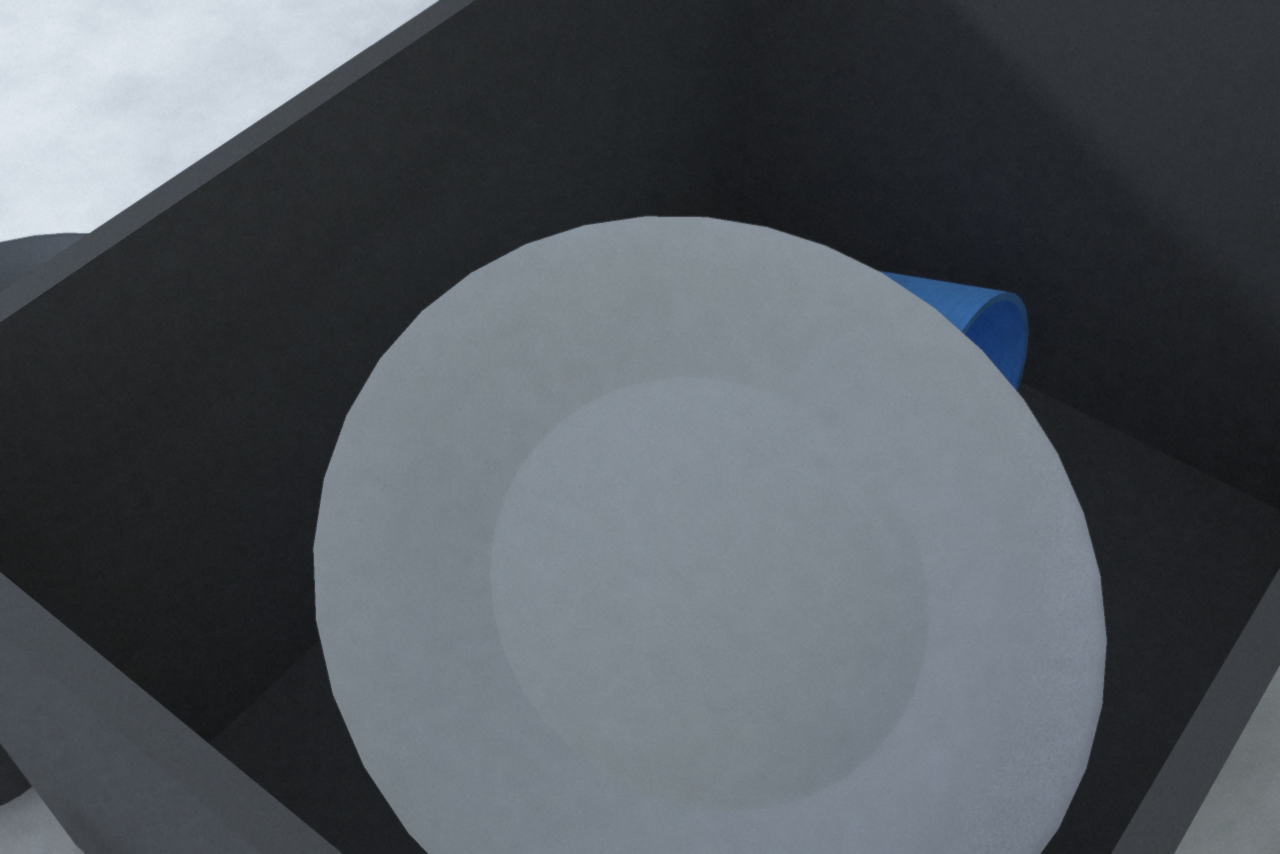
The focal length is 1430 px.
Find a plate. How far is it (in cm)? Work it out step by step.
Pixel: (705, 563)
Endpoints: (315, 535), (1089, 535)
Apparent size = 1089 − 315 = 774 px
Actual size ≈ 24.6 cm
Distance from the camera = focal length × actual size ÷ apparent size = 1430 × 24.6 ÷ 774 = 45.4 cm
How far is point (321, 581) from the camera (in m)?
0.405
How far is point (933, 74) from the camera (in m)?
0.556
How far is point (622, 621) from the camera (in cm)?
43.7
